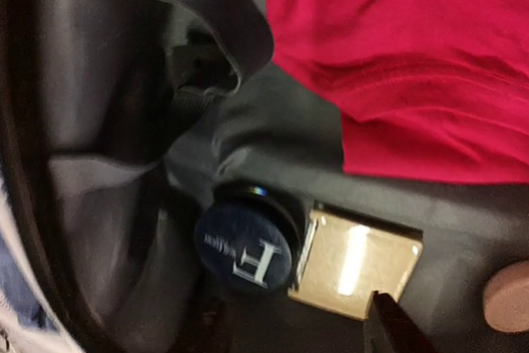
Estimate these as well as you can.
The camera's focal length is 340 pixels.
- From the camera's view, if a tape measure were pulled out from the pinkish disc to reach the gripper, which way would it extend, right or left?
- Left
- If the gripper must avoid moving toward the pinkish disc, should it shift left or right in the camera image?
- Left
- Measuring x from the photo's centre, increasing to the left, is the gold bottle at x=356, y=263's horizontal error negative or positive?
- Negative
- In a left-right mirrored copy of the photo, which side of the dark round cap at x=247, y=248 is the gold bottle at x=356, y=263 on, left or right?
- Left
